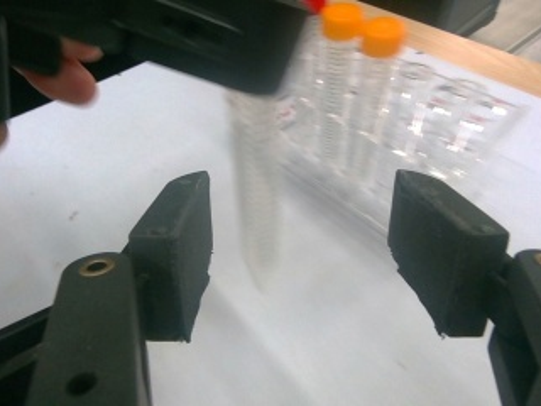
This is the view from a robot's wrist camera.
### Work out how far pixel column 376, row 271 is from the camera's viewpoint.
22.4 cm.

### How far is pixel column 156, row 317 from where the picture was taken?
7.8 cm.

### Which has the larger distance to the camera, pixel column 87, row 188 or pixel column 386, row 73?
Pixel column 87, row 188.

